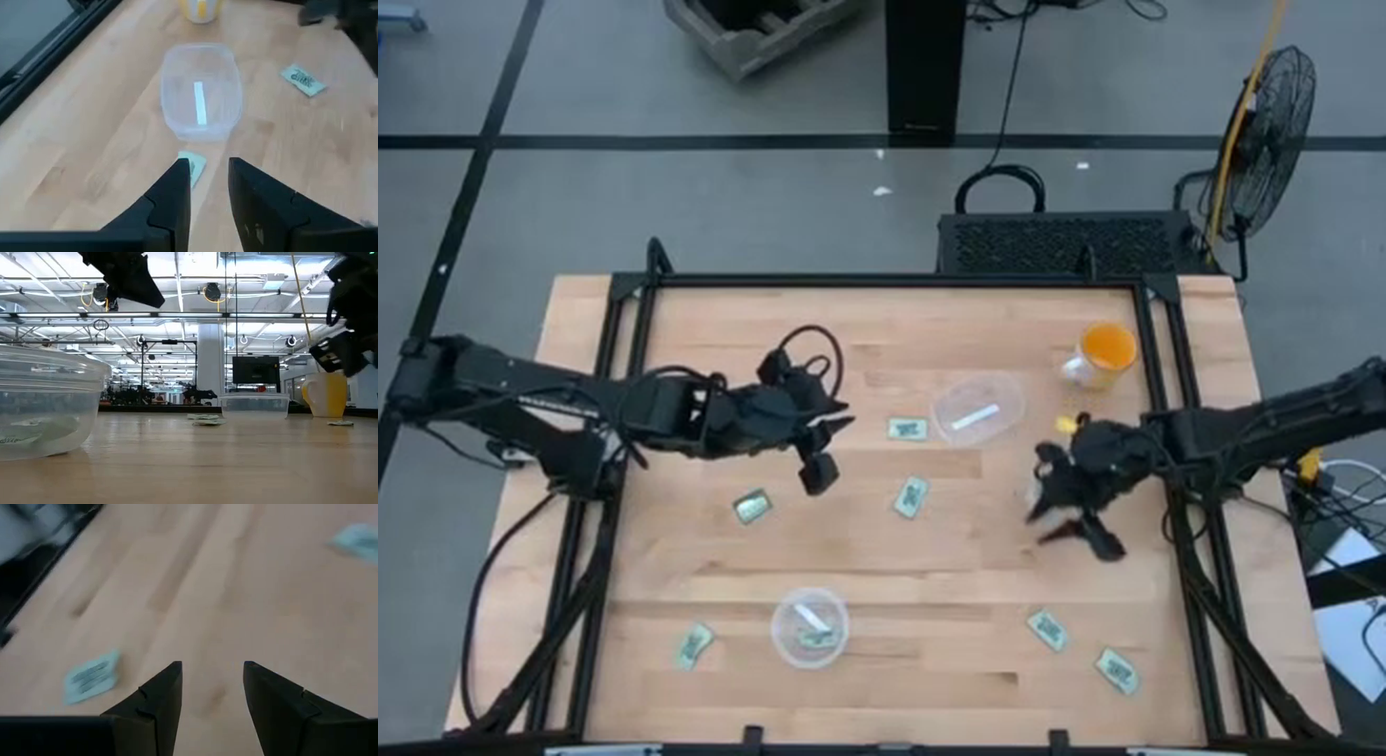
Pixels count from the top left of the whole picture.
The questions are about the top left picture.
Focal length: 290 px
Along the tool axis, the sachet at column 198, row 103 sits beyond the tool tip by 27.4 centimeters.
